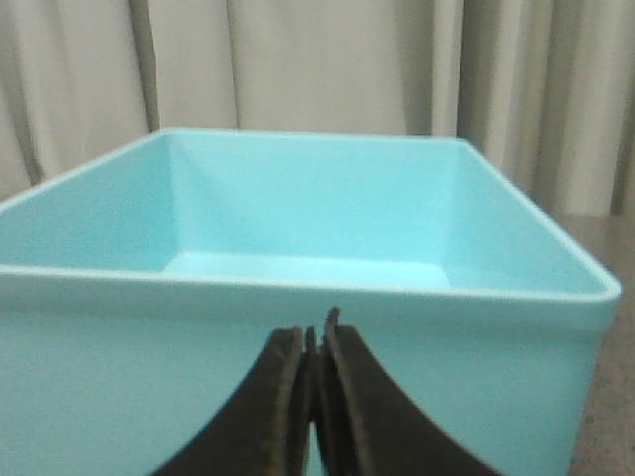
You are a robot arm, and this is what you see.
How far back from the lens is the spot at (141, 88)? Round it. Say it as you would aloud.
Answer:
Twenty-six inches.
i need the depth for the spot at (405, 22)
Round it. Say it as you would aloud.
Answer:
Twenty-five inches.
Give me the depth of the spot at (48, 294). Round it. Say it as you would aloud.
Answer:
Eight inches.
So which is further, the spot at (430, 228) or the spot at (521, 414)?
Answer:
The spot at (430, 228).
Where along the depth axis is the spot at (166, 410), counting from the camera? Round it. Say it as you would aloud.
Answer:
Nine inches.
